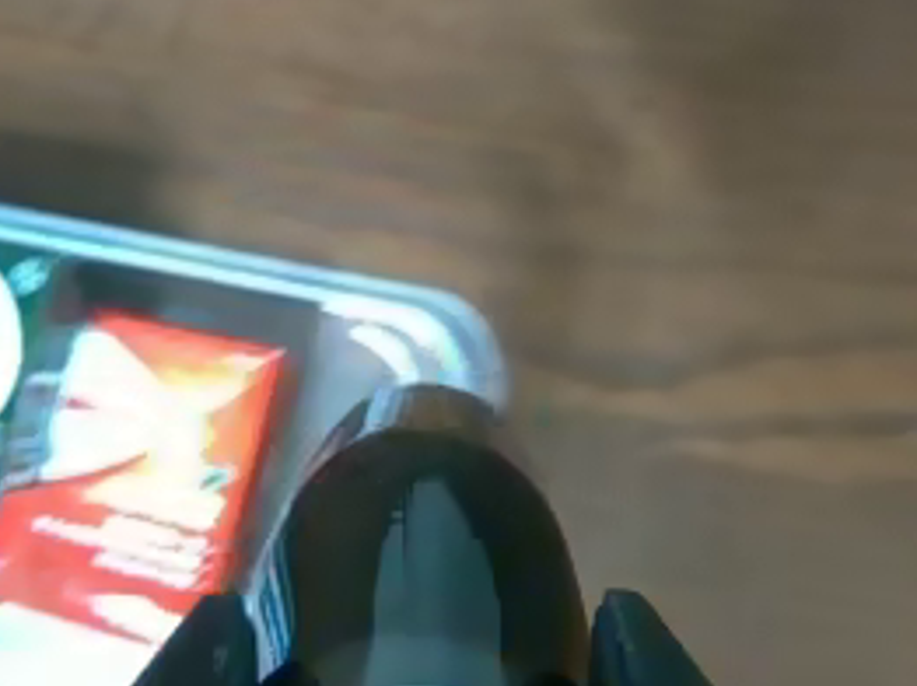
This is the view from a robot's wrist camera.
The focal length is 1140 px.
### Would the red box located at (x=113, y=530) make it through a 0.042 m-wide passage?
No.

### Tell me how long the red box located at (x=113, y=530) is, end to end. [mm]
84 mm.

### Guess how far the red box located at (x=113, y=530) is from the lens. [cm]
30.9 cm.

